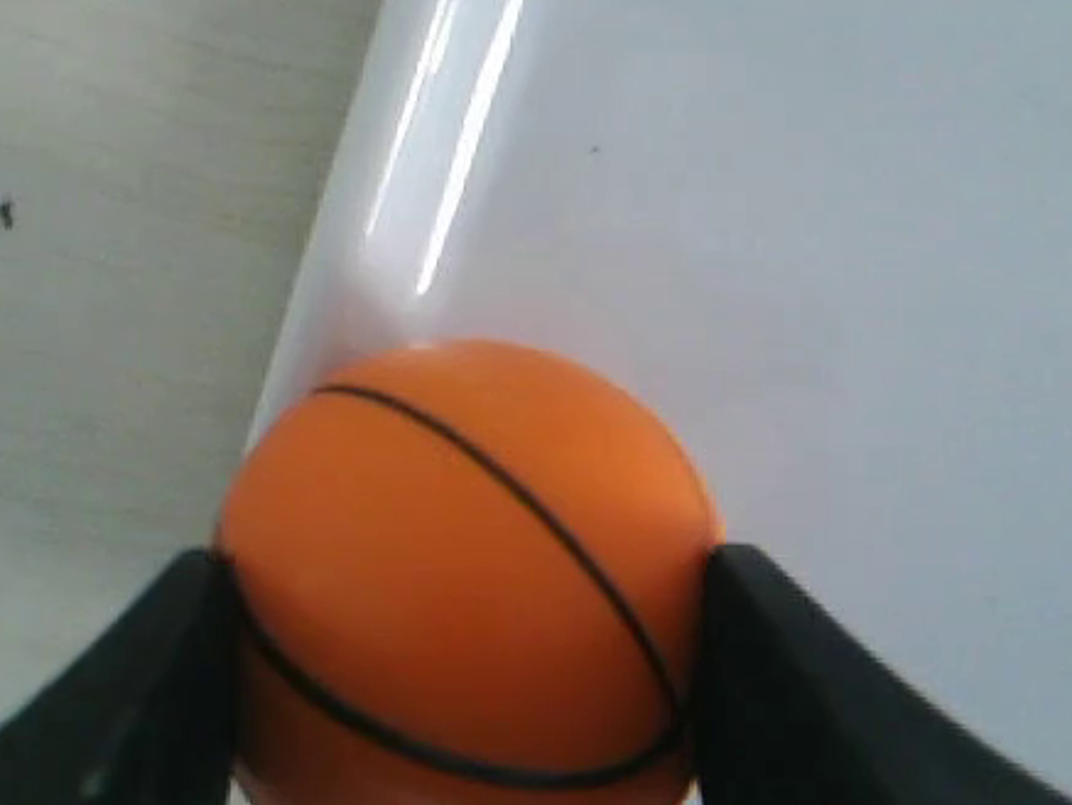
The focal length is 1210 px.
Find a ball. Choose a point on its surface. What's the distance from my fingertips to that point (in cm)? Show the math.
Where the fingertips would meet: pixel (462, 640), depth ~ 12.0 cm
Ball: pixel (467, 617), depth ~ 10.6 cm
Forward = object depth - fingertip depth = 10.6 - 12.0 = -1.4 cm
Right of the fingertips ~ 0.1 cm
Down from the fingertips ~ -0.6 cm
Straight-line distance = sqrt(forward**2 + right**2 + down**2) = sqrt((-1.4)**2 + 0.1**2 + (-0.6)**2) = 1.5 cm
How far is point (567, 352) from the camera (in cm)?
15.7
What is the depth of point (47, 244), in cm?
15.5
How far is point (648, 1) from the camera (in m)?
0.15
